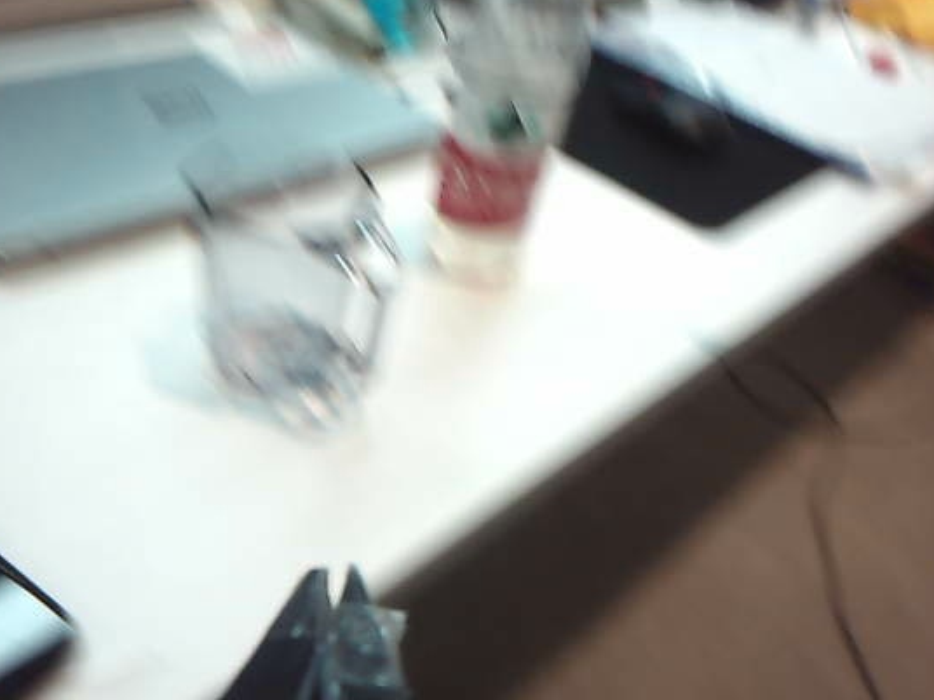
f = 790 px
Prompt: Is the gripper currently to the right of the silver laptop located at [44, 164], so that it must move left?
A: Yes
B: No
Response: A

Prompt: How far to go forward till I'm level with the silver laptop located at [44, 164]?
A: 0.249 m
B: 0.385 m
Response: B

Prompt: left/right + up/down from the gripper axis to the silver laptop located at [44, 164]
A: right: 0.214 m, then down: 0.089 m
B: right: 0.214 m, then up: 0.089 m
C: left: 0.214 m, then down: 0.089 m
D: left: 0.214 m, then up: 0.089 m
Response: C

